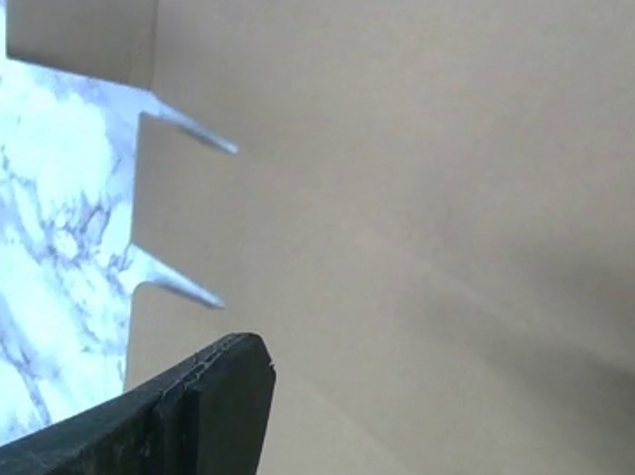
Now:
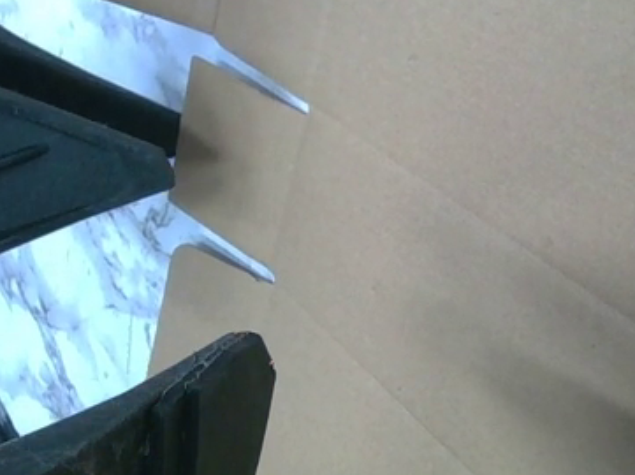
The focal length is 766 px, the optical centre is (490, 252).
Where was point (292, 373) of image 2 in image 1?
hidden
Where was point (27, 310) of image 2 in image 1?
[10, 364]
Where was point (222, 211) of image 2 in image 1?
[177, 251]
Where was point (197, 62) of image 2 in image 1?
[144, 117]
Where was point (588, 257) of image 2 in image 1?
[467, 251]
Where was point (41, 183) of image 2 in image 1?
moved
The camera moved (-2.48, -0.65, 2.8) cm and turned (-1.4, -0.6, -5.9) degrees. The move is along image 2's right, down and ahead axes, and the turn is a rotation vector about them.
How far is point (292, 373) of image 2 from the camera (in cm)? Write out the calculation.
Same point in image 1: hidden, so can't triangulate
Depth ≈ 24.8 cm
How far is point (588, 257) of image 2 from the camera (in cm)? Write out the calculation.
Same point in image 1: (467, 251)
Lens distortion: small
Corrected for the turn = (467, 251) rotated by (1.4, 0.6, 5.9) degrees = (476, 230)
Shift in x = 476 - 588 = -112 px
Pixels from centre = 476 - 490 = -14 px
Depth = (focal length * move right - pixels from centre * move ahead) / shift = (766 * (-2.48) - (-14) * 2.8) / (-112) = (-1899.68 - (-39.2)) / (-112) = -1860.48 / (-112) = 16.6 cm
